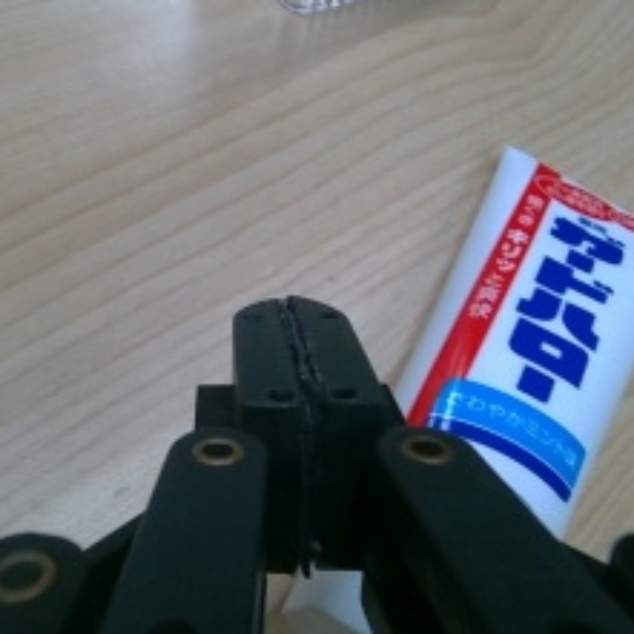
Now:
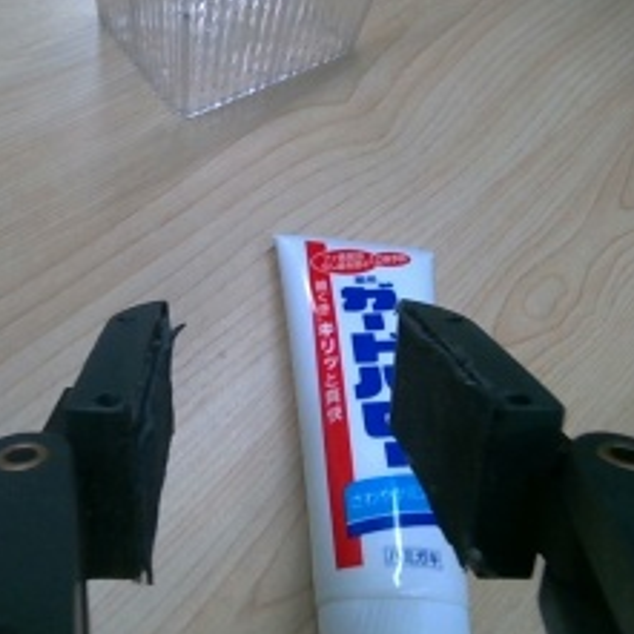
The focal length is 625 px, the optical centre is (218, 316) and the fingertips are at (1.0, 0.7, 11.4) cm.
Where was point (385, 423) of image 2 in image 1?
[540, 351]
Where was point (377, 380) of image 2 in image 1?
[553, 309]
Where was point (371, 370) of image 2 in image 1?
[550, 298]
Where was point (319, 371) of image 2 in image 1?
[486, 266]
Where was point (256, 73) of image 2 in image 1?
out of view
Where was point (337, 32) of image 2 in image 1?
out of view
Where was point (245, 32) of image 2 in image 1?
out of view
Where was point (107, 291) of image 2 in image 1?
[196, 191]
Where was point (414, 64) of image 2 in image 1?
out of view
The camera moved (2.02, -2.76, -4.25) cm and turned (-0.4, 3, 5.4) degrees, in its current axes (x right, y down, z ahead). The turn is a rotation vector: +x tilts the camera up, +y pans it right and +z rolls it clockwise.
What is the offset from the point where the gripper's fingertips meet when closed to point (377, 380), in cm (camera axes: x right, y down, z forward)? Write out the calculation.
Match in image 1: (553, 309)
Lens distortion: small
Corrected for the turn = (553, 309) rotated by (0.4, -3, -5.4) degrees = (510, 276)
Shift in x = 510 - 377 = 133 px
Pixels from centre = 510 - 218 = 292 px
Depth = (focal length × move right - pixels from centre × move ahead) / shift = (625 × 2.02 - 292 × (-4.25)) / 133 = (1262.5 - (-1241)) / 133 = 2503.5 / 133 = 18.8 cm
Right of the camera = (x - centre x) × depth / focal length = (377 - 218) × 18.8 / 625 = 4.8 cm
Down from the camera = (y - centre y) × depth / focal length = (380 - 316) × 18.8 / 625 = 1.9 cm
From the fingertips = (right, down, depth) - fingertips = (4.8, 1.9, 18.8) - (1.0, 0.7, 11.4) = (3.8, 1.2, 7.4) cm
Would the fingertips close on that exact spot? no
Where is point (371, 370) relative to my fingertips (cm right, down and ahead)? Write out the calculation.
Match in image 1: (550, 298)
Lens distortion: small
Corrected for the turn = (550, 298) rotated by (0.4, -3, -5.4) degrees = (506, 265)
Shift in x = 506 - 371 = 135 px
Pixels from centre = 506 - 218 = 288 px
Depth = (focal length × move right - pixels from centre × move ahead) / shift = (625 × 2.02 - 288 × (-4.25)) / 135 = (1262.5 - (-1224)) / 135 = 2486.5 / 135 = 18.4 cm
Right of the camera = (x - centre x) × depth / focal length = (371 - 218) × 18.4 / 625 = 4.5 cm
Down from the camera = (y - centre y) × depth / focal length = (370 - 316) × 18.4 / 625 = 1.6 cm
From the fingertips = (right, down, depth) - fingertips = (4.5, 1.6, 18.4) - (1.0, 0.7, 11.4) = (3.5, 0.9, 7.0) cm
Would the fingertips close on that exact spot? no
